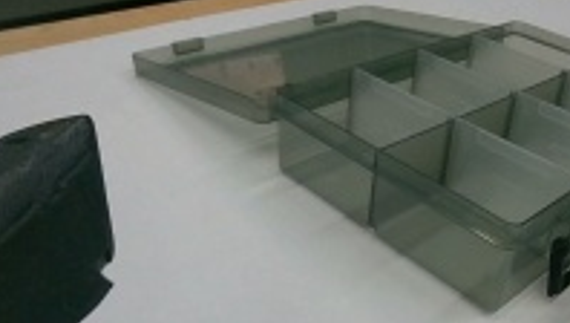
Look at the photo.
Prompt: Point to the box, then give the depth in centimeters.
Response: 490,157, 25.2 centimeters

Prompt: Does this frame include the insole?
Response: nope

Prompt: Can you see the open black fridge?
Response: nope

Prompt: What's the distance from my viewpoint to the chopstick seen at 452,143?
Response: There isn't a chopstick in this view.

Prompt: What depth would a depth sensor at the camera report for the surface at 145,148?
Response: Looks like 32.2 centimeters.

